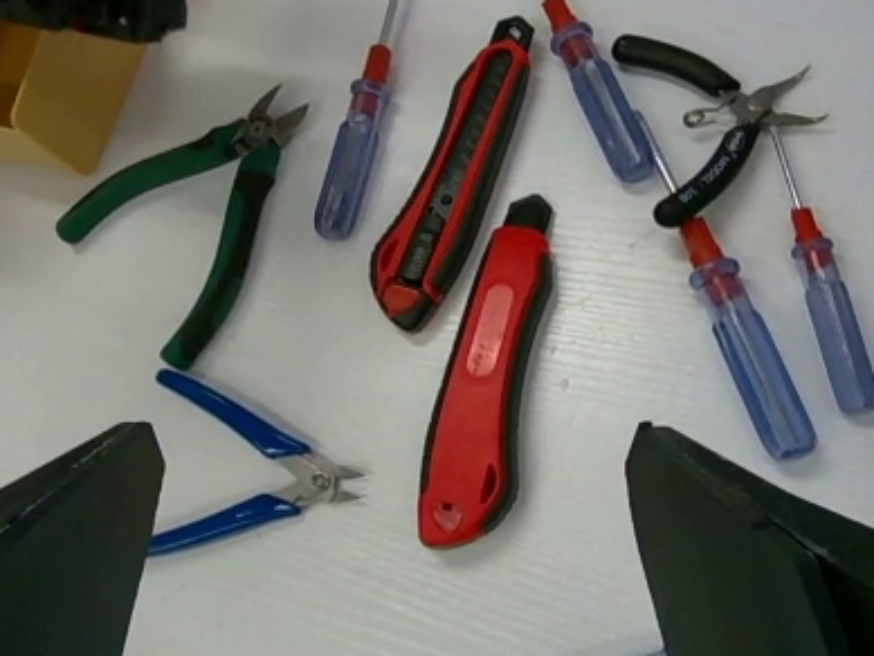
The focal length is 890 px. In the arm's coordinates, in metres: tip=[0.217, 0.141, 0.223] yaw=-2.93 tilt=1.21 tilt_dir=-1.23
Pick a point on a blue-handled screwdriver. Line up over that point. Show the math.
Blue-handled screwdriver: pixel (623, 133)
Where the gripper would land: (589, 549)
Offset right in the image ≈ 0.029 m
Offset up in the image ≈ 0.174 m
Image right, in the arm's axes = (cos(yaw), sin(yaw)) = (cos(-2.93), sin(-2.93)) = (-0.978, -0.210)
Image up, in the arm's axes = (-sin(yaw), cos(yaw)) = (0.210, -0.978)
Move = offset right · image right + offset up · image up = 0.029 · (-0.978, -0.210) + 0.174 · (0.210, -0.978) = (0.008, -0.176) m
Goal = tip + move = (0.217, 0.141) + (0.008, -0.176) = (0.225, -0.035) m
Distance to move = √(0.008² + (-0.176)²) = 0.176 m
Lined up to begin with (within 0.02 m)? 0.176 ≥ 0.02, so no
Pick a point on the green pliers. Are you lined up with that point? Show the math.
Green pliers: pixel (252, 138)
Where the gripper would land: (589, 549)
Offset right in the image ≈ -0.154 m
Offset up in the image ≈ 0.210 m
Image right, in the arm's axes = (cos(yaw), sin(yaw)) = (cos(-2.93), sin(-2.93)) = (-0.978, -0.210)
Image up, in the arm's axes = (-sin(yaw), cos(yaw)) = (0.210, -0.978)
Move = offset right · image right + offset up · image up = -0.154 · (-0.978, -0.210) + 0.210 · (0.210, -0.978) = (0.195, -0.173) m
Goal = tip + move = (0.217, 0.141) + (0.195, -0.173) = (0.412, -0.032) m
Distance to move = √(0.195² + (-0.173)²) = 0.261 m
Lined up (within 0.02 m)? 0.261 ≥ 0.02, so no
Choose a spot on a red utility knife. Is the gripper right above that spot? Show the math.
Red utility knife: pixel (472, 441)
Where the gripper would land: (589, 549)
Offset right in the image ≈ -0.041 m
Offset up in the image ≈ 0.043 m
Image right, in the arm's axes = (cos(yaw), sin(yaw)) = (cos(-2.93), sin(-2.93)) = (-0.978, -0.210)
Image up, in the arm's axes = (-sin(yaw), cos(yaw)) = (0.210, -0.978)
Move = offset right · image right + offset up · image up = -0.041 · (-0.978, -0.210) + 0.043 · (0.210, -0.978) = (0.049, -0.033) m
Goal = tip + move = (0.217, 0.141) + (0.049, -0.033) = (0.266, 0.108) m
Distance to move = √(0.049² + (-0.033)²) = 0.059 m
Lined up (within 0.02 m)? 0.059 ≥ 0.02, so no
